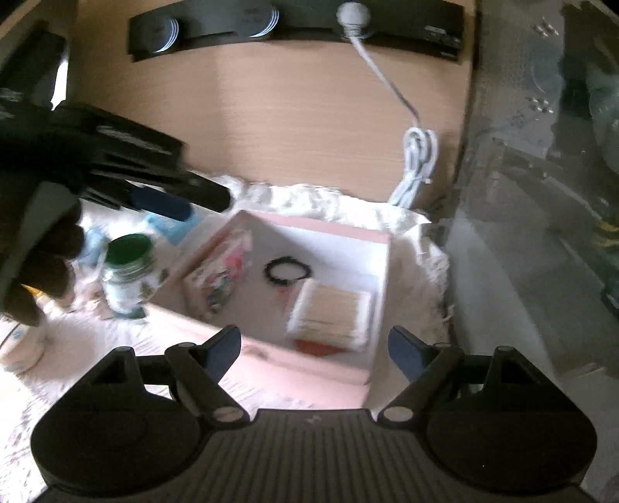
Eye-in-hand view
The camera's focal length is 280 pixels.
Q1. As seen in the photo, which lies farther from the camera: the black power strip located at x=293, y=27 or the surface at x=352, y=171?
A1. the surface at x=352, y=171

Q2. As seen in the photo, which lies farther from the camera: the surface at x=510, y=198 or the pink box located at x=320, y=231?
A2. the pink box located at x=320, y=231

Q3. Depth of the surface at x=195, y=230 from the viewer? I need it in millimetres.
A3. roughly 358 mm

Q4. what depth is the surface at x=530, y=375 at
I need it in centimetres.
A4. roughly 6.4 cm

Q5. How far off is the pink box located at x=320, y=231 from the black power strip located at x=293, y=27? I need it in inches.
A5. roughly 10.6 in

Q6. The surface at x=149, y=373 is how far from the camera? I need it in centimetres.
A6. roughly 7.4 cm

